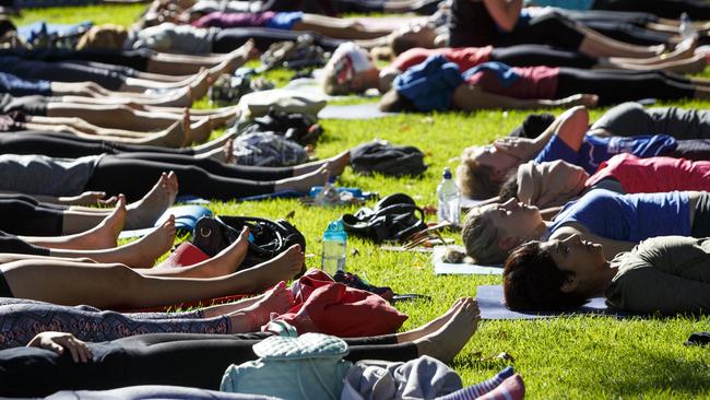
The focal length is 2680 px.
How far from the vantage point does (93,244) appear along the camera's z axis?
48.9 feet

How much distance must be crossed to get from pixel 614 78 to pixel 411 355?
541 inches

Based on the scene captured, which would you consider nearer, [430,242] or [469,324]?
[469,324]

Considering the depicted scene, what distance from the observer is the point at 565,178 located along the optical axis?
636 inches

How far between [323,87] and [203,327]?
1633 centimetres

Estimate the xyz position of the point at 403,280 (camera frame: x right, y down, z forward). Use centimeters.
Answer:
(27, 44, 1470)

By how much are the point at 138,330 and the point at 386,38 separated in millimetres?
21065

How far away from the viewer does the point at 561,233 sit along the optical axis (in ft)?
45.6

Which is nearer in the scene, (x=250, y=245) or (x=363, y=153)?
(x=250, y=245)

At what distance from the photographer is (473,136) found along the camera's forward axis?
2273 centimetres

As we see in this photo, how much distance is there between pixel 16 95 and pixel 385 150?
4674 millimetres

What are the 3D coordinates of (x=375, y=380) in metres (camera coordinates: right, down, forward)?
(0.07, 0.66, 9.84)

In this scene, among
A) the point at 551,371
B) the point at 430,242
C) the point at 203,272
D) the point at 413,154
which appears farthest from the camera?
the point at 413,154

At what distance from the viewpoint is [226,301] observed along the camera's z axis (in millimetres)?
13250

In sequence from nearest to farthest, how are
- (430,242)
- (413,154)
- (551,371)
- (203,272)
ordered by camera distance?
(551,371), (203,272), (430,242), (413,154)

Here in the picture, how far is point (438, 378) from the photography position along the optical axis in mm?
9789

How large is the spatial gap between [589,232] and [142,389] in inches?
210

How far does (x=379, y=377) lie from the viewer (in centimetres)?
983

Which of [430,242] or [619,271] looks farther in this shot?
[430,242]

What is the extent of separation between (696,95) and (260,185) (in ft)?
22.3

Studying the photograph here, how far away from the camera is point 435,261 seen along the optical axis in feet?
51.0

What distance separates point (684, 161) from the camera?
16.3 meters

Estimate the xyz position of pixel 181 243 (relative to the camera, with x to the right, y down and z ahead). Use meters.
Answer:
(-0.97, 0.24, 15.07)
